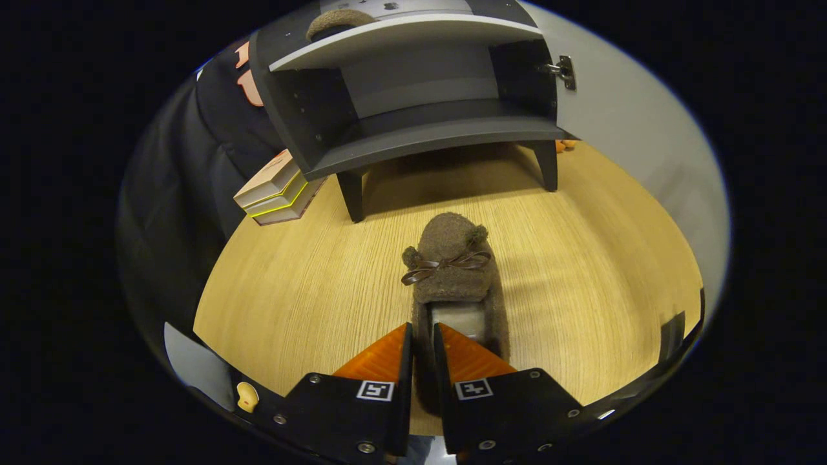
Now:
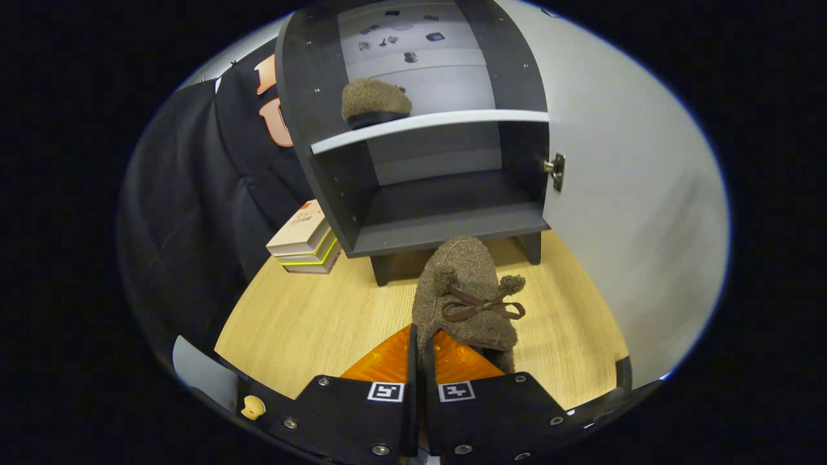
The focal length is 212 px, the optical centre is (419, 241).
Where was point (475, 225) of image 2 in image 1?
[469, 128]
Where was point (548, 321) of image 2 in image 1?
[582, 263]
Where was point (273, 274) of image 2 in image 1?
[245, 231]
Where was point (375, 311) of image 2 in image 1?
[348, 254]
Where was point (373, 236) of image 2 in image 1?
[340, 153]
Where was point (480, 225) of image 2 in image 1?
[476, 128]
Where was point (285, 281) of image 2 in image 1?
[256, 236]
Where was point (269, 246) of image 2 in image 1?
[236, 197]
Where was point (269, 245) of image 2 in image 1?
[236, 196]
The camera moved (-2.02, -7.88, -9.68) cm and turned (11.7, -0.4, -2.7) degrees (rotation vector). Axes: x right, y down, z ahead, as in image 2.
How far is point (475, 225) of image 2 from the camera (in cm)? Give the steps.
Match in image 1: (469, 128)
Lens distortion: too large to triangulate
Depth ≈ 35.3 cm
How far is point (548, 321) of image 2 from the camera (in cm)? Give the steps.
Match in image 1: (582, 263)
Lens distortion: too large to triangulate
Depth ≈ 28.8 cm
